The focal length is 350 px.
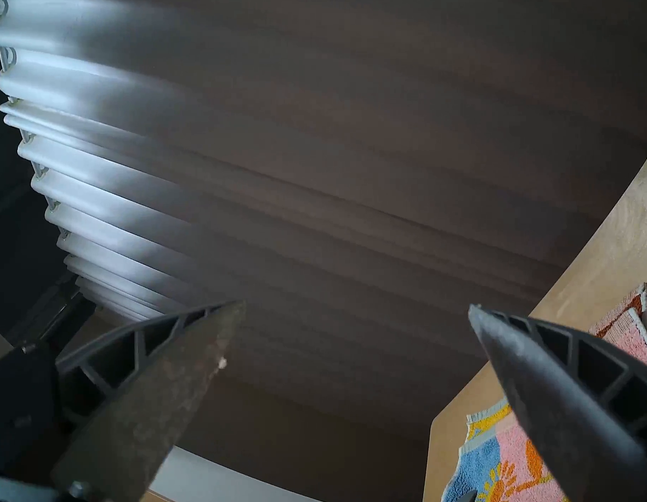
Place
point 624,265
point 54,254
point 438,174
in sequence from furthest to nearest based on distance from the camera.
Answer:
point 54,254 → point 438,174 → point 624,265

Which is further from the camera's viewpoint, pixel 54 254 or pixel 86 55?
pixel 54 254

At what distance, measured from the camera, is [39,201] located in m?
2.276

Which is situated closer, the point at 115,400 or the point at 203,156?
the point at 115,400

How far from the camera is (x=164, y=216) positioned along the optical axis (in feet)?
4.866

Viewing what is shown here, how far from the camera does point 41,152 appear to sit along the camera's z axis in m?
1.525

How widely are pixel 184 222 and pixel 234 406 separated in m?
1.412

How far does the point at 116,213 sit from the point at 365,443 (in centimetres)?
194.6

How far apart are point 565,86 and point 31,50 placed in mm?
1881

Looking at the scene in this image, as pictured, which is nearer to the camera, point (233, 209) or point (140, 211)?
point (233, 209)

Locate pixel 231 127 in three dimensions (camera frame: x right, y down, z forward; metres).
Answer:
(-0.298, -0.387, 1.076)

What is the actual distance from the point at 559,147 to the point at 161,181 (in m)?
1.369

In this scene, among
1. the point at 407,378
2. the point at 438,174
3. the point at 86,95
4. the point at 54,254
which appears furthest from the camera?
the point at 54,254

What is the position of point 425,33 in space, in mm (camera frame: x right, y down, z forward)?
(229, -497, 706)

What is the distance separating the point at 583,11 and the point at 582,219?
56.7 centimetres

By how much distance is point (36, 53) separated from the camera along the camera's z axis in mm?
1157

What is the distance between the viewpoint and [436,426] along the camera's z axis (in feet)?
2.388

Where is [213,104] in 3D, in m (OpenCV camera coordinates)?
(-0.350, -0.450, 1.041)

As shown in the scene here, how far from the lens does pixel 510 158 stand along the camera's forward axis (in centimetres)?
84.2

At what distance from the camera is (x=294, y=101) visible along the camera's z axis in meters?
0.939

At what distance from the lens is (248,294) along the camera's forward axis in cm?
163.9

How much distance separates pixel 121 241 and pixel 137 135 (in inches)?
28.55

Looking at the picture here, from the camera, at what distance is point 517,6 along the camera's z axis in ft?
1.977
